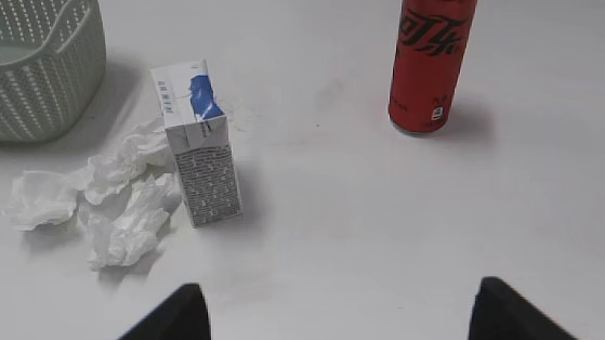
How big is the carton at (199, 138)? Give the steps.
Real size ≈ 11.5 cm
Edge pixels: (180, 64), (220, 219)
Size in pixels = √((220 - 180)² + (219 - 64)²) = 160 px
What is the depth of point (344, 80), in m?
0.522
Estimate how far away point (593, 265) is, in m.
0.402
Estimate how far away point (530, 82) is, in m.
0.535
